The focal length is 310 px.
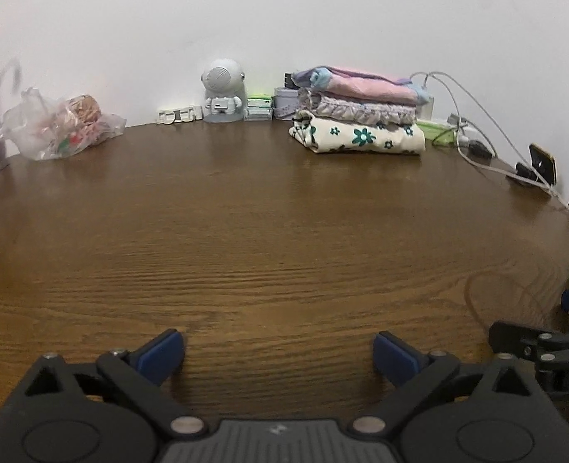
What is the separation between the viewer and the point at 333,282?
0.647ft

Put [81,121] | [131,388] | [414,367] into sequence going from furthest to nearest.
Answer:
[81,121], [414,367], [131,388]

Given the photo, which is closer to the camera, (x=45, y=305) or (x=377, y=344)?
(x=377, y=344)

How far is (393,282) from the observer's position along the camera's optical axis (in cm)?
19.8

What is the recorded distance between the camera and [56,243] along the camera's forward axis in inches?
8.89

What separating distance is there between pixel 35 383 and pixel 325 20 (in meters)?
0.715

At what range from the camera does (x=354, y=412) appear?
0.121 meters

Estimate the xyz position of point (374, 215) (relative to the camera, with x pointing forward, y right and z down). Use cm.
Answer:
(27.6, 8.2, -1.6)

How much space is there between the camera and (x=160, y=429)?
0.053 meters

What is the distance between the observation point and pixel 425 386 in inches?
2.68

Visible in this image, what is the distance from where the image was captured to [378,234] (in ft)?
0.817

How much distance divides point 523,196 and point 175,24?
712 mm

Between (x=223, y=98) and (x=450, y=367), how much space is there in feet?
2.014

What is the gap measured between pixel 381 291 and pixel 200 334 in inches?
4.53

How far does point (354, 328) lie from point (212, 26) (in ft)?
2.088

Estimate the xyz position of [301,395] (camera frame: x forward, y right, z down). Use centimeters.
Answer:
(13.0, 0.8, 7.6)

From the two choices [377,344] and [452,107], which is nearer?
[377,344]

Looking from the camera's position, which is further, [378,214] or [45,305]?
[378,214]

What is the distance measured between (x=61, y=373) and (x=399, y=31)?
0.781m

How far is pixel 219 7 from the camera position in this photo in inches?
20.05

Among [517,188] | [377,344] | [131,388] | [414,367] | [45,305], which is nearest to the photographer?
[131,388]

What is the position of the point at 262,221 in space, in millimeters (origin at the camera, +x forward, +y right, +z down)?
(259, -18, -8)

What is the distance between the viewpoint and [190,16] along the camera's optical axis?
0.510 metres
